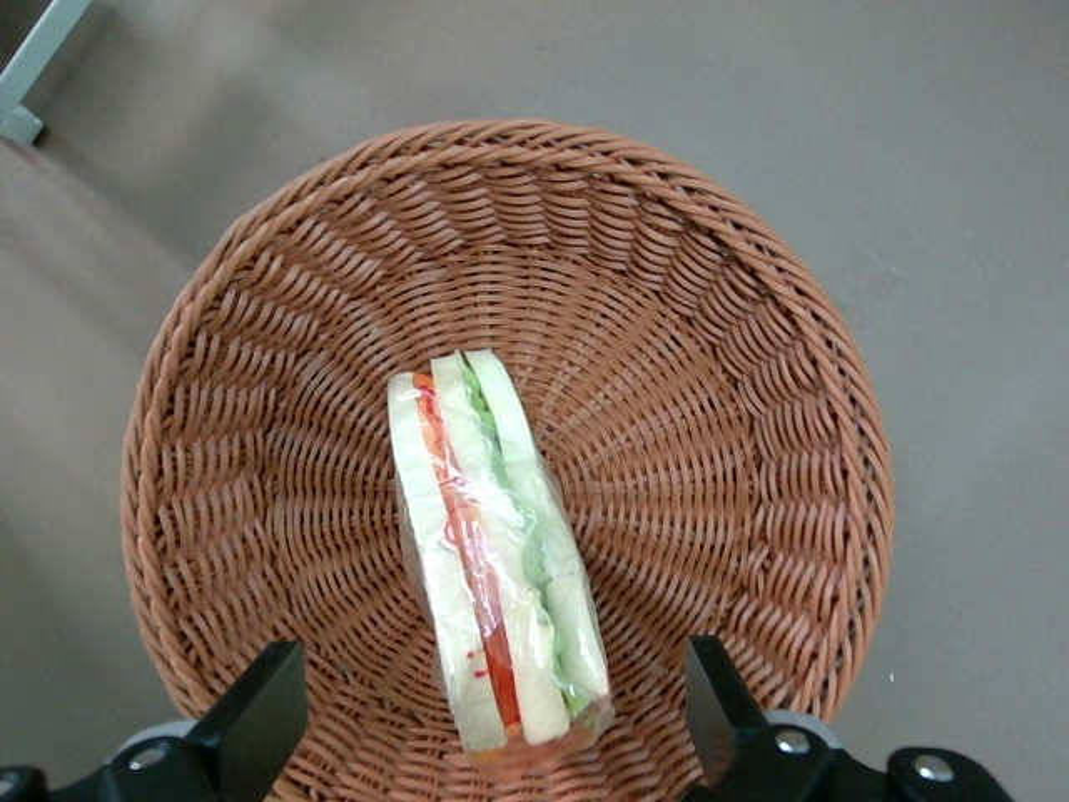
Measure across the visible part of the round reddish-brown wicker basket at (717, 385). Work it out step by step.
Physical size ≈ 29.0 cm
Edges: (124, 461), (889, 461)
Size in pixels = 889 − 124 = 765 px
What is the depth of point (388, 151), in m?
0.242
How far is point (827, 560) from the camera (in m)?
0.247
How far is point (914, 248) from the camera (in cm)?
28.8
